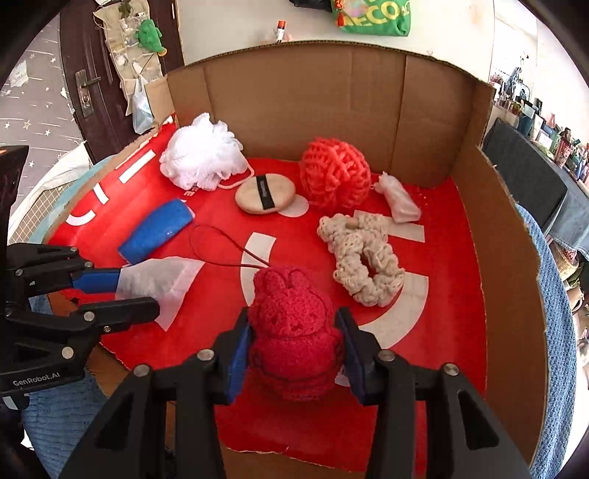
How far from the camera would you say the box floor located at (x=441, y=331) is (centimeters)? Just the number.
11.6

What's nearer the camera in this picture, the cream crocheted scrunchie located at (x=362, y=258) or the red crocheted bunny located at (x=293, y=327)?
red crocheted bunny

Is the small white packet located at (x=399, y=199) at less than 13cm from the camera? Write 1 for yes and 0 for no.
0

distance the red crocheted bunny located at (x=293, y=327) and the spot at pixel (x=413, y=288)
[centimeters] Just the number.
9.6

